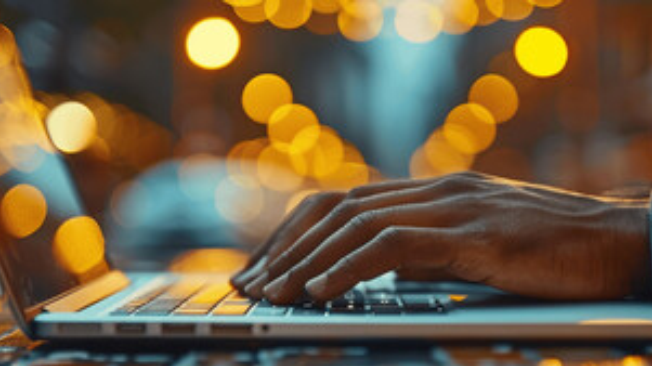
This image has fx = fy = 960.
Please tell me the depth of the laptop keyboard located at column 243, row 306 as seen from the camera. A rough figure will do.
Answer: 12 inches
